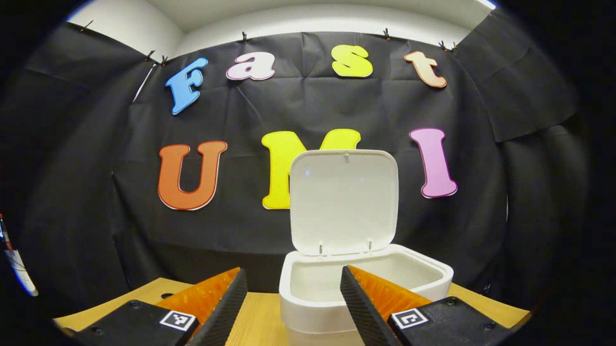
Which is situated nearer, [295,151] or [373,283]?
[373,283]

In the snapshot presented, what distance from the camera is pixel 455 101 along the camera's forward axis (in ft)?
2.207

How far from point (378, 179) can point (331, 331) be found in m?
0.250

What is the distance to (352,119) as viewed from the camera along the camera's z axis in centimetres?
68.3

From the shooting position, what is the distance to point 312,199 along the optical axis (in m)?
0.302

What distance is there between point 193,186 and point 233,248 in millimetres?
281

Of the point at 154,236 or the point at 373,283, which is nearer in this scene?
the point at 373,283

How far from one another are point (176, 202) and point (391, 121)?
0.844 m

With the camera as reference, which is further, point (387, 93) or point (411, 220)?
point (387, 93)

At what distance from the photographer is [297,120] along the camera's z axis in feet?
2.236

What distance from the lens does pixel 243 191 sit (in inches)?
24.85

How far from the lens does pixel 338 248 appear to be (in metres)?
0.300

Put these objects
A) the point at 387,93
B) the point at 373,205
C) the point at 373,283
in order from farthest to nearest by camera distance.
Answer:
1. the point at 387,93
2. the point at 373,205
3. the point at 373,283

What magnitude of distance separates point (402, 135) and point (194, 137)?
30.22 inches

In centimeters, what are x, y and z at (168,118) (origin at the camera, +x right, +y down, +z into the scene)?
(-58.0, -27.5, 67.4)

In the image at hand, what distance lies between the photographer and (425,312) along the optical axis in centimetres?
5.9

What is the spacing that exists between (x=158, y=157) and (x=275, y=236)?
1.871ft

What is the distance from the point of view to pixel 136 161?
0.592 meters

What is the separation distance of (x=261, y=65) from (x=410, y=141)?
693 mm

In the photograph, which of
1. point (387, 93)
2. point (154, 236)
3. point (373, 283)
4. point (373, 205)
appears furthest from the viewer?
point (387, 93)

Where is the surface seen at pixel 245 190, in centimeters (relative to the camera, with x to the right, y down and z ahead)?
(-20.3, 6.3, 63.2)

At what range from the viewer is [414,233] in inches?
24.08

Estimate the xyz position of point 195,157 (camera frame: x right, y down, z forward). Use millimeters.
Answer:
(-407, -70, 652)
